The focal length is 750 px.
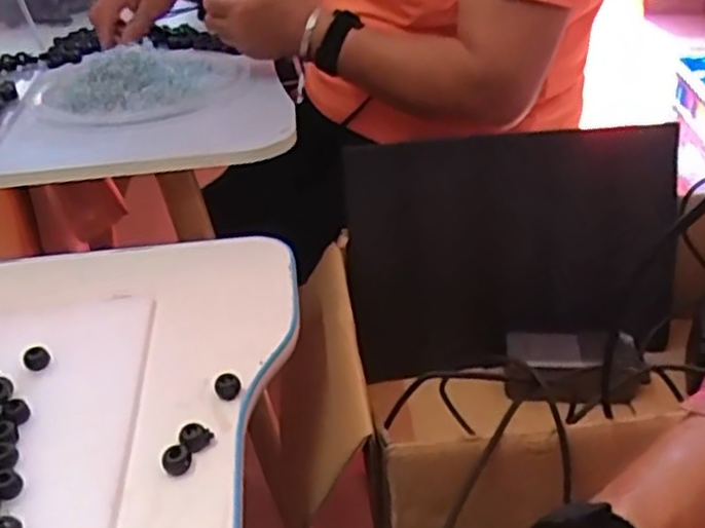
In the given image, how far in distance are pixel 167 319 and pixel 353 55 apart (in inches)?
15.15

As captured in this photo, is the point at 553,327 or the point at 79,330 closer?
the point at 79,330

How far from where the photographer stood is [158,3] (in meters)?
0.983

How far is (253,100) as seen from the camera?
0.815 m

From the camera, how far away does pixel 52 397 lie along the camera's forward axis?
0.519 meters

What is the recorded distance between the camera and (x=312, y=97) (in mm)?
922

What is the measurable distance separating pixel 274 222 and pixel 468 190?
30.1 cm

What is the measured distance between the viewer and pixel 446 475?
52.2 centimetres

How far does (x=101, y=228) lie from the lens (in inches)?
61.28

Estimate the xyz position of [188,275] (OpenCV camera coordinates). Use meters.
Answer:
(-0.141, 0.010, 0.642)

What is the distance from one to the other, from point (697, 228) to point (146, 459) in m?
0.605

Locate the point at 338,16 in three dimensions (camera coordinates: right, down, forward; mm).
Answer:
(-15, -268, 809)

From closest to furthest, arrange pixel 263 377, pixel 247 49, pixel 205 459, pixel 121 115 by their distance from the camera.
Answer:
pixel 205 459, pixel 263 377, pixel 121 115, pixel 247 49

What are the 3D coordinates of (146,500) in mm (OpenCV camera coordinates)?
(-122, 141, 443)

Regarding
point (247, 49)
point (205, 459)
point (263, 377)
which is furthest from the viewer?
point (247, 49)

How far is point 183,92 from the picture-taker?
81.3cm

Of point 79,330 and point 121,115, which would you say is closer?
point 79,330

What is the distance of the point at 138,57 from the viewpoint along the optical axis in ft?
2.679

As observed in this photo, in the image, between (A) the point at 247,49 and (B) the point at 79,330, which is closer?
(B) the point at 79,330

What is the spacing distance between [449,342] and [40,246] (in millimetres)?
1023

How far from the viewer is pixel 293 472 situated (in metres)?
0.638

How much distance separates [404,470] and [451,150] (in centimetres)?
34.2

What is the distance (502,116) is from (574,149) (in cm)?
9.7
